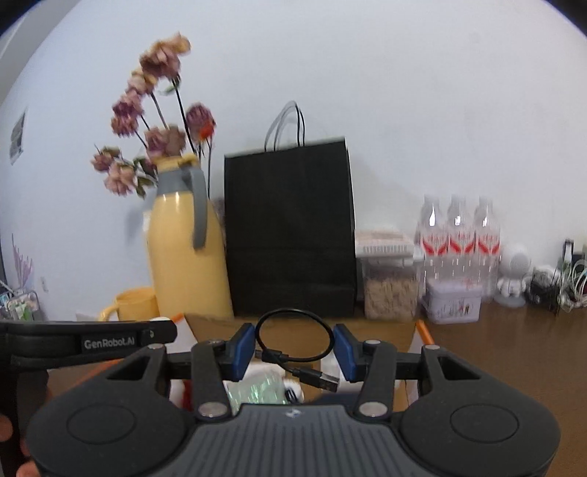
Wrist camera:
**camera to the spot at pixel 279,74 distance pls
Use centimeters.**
I'd say 53.6cm.

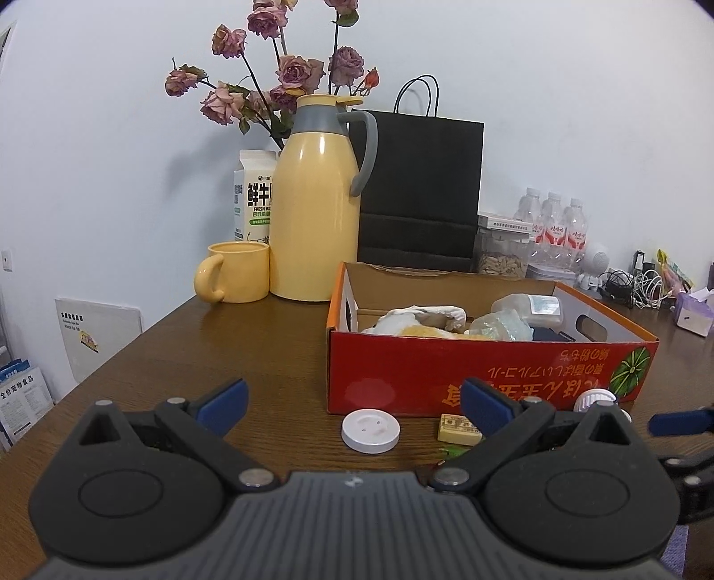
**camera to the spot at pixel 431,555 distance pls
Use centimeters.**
I'd say 3.9cm.

